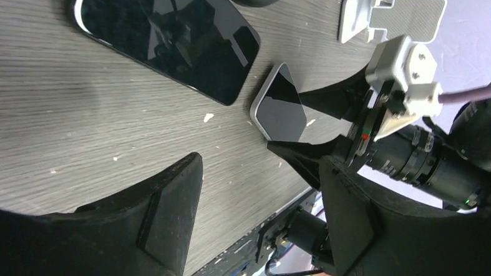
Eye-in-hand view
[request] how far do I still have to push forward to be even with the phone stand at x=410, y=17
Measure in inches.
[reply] 11.2
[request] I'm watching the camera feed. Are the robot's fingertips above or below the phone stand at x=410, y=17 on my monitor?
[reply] below
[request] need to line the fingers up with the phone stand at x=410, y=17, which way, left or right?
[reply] right
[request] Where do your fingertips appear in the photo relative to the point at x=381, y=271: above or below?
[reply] above
